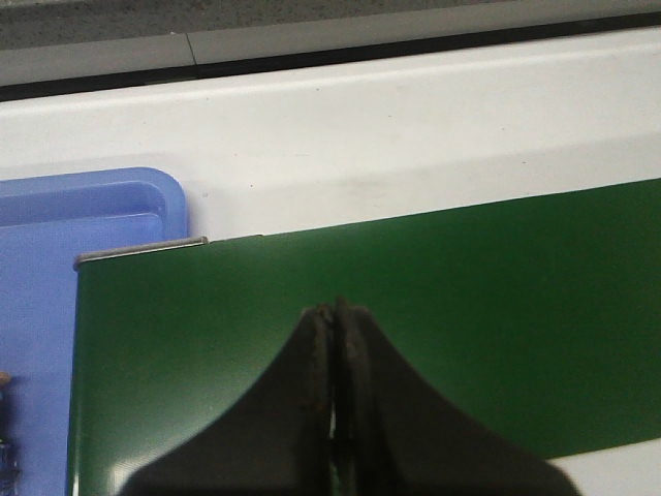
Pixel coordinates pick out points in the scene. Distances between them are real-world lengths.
> What is the direct line distance between the point at <87, 186> and the point at <640, 29>?
roughly 18.3 in
> What is the direct line distance between the point at <506, 37> and the point at <426, 402>?
roughly 16.6 in
> What is the direct line distance between the point at <545, 228> and the point at <240, 69>?
roughly 10.3 in
> Which lies at a shorter distance from the camera: the point at <545, 228> or the point at <240, 69>?
The nearer one is the point at <545, 228>.
> Which is closer to where the photo was taken from, the point at <640, 29> or the point at <87, 186>?
The point at <87, 186> is in front.
> Figure out the depth difference between the point at <10, 153> and the closer point at <426, 402>
12.0 in.
> Find the distance between the point at <506, 37> and the camera.
Roughly 16.8 in.
